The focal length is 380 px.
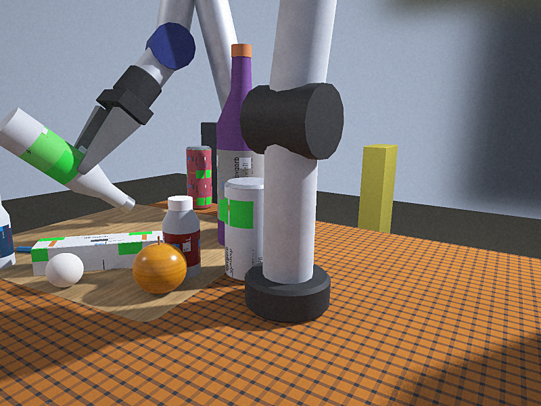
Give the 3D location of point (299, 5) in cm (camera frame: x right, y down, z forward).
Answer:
(2.6, -17.9, 34.7)

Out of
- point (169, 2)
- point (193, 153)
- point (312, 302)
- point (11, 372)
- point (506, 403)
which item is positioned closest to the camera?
point (506, 403)

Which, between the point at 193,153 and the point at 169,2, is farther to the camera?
the point at 193,153

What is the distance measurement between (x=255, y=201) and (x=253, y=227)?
0.102 feet

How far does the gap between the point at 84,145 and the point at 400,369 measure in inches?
23.63

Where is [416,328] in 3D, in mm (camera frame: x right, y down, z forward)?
(144, 124, 379)

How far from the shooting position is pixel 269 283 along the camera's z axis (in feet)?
1.287

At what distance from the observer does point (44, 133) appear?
57.5cm

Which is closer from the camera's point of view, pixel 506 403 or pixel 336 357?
pixel 506 403

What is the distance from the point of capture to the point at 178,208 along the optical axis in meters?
0.468

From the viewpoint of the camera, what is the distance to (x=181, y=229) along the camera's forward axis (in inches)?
18.35

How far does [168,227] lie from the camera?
0.468 metres

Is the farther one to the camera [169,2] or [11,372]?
[169,2]

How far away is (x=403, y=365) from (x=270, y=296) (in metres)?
0.132

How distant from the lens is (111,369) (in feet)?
1.016

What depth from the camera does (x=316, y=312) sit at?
38.8 centimetres

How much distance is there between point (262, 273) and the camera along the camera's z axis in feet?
1.369

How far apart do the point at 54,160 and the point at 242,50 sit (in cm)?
32.9

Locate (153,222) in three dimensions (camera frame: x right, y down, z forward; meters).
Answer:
(-0.221, 0.038, 0.724)

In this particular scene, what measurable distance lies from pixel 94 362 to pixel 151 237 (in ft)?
0.738

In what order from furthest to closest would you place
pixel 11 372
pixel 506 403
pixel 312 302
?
pixel 312 302, pixel 11 372, pixel 506 403

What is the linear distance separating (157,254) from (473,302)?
0.358m

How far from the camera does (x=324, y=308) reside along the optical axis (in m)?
0.398
